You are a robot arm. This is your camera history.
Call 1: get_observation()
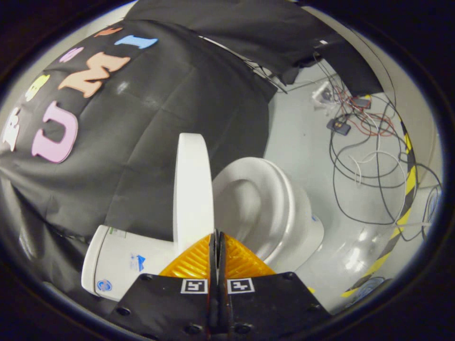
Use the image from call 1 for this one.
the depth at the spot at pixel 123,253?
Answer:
12.1 inches
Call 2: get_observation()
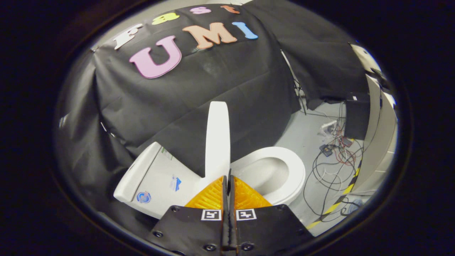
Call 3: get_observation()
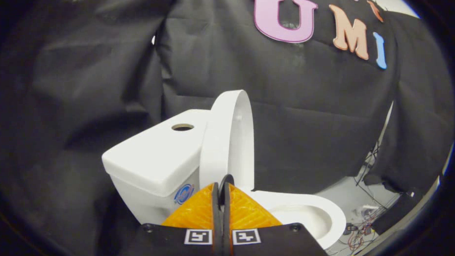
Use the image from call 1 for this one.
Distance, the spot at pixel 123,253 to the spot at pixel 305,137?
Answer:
36.8 inches
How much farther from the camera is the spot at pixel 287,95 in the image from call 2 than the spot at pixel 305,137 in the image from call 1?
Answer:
8.6 inches
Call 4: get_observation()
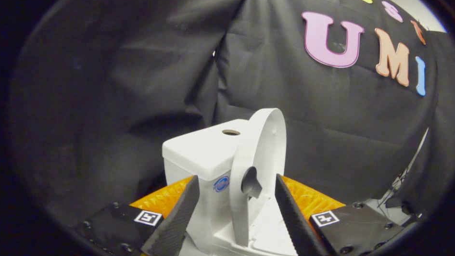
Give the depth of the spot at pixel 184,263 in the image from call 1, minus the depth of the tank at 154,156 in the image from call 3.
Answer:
-4.4 inches
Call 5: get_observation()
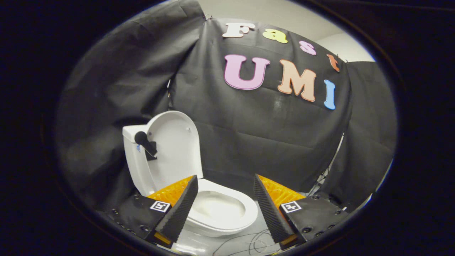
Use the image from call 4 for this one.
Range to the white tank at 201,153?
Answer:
10.1 inches
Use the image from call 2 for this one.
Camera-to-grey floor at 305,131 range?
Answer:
36.8 inches
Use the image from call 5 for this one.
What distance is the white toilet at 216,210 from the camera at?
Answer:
17.5 inches
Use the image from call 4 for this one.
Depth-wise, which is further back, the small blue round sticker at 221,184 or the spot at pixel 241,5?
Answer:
The spot at pixel 241,5
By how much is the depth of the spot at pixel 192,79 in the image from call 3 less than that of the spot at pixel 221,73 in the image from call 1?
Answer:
5.0 inches
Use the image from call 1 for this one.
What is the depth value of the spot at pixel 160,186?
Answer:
26.2 inches
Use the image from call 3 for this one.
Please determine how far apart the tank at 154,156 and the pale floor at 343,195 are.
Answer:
50.1 inches
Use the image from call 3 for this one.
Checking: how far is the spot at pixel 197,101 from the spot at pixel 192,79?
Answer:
4.1 inches
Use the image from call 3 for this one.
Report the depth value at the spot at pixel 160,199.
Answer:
6.6 inches
